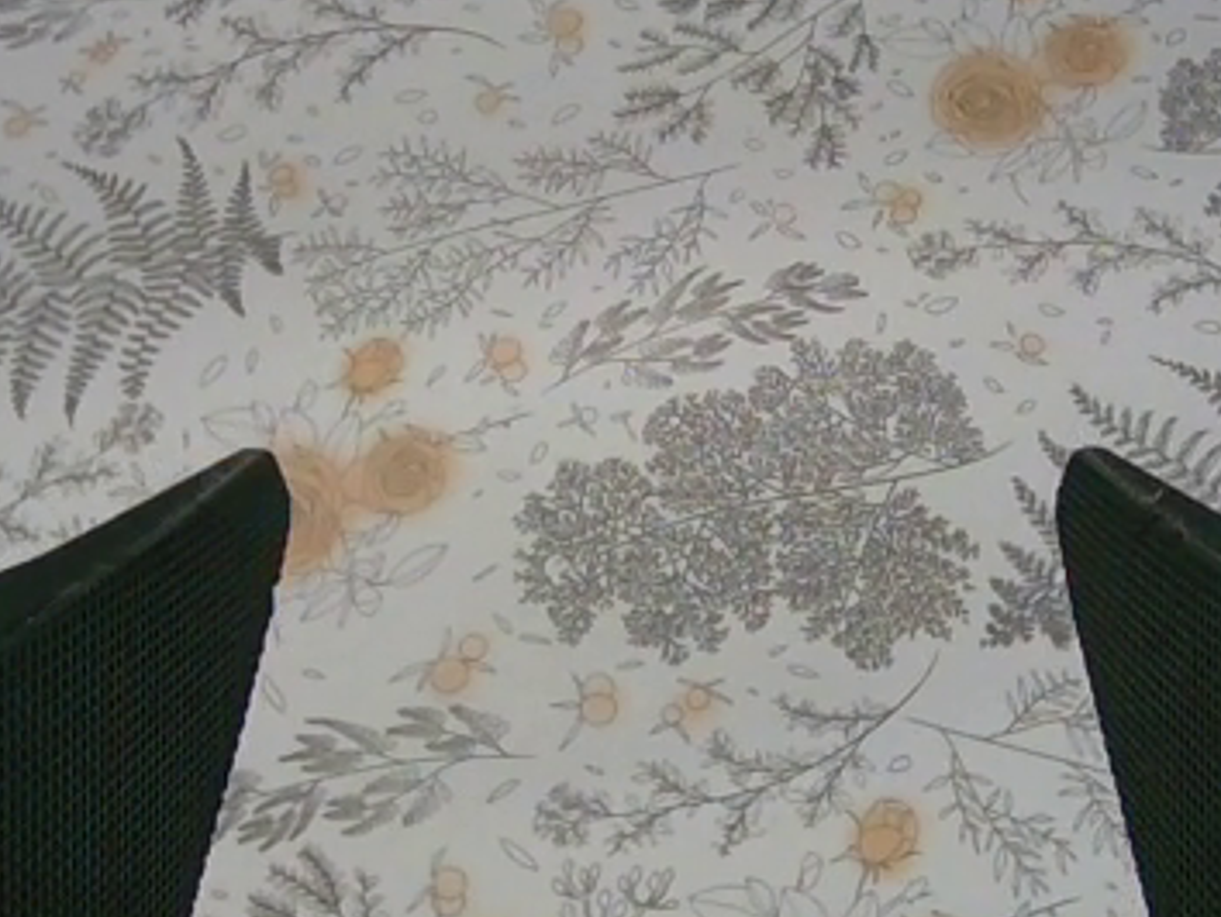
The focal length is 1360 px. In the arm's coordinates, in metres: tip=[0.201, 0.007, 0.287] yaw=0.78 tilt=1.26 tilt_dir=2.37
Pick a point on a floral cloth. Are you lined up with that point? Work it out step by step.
Floral cloth: pixel (560, 8)
Going straight down, the gripper lands at: (740, 726)
Offset right in the picture ≈ -0.063 m
Offset up in the picture ≈ 0.258 m
Picture right, in the arm's axes = (cos(yaw), sin(yaw)) = (cos(0.78), sin(0.78)) = (0.711, 0.703)
Picture up, in the arm's axes = (-sin(yaw), cos(yaw)) = (-0.703, 0.711)
Move = offset right * picture right + offset up * picture up = -0.063 * (0.711, 0.703) + 0.258 * (-0.703, 0.711) = (-0.226, 0.139) m
New position = tip + move = (0.201, 0.007) + (-0.226, 0.139) = (-0.025, 0.146) m
Distance to move = sqrt((-0.226)^2 + 0.139^2) = 0.265 m
Lined up (within 0.02 m)? 0.265 >= 0.02, so no
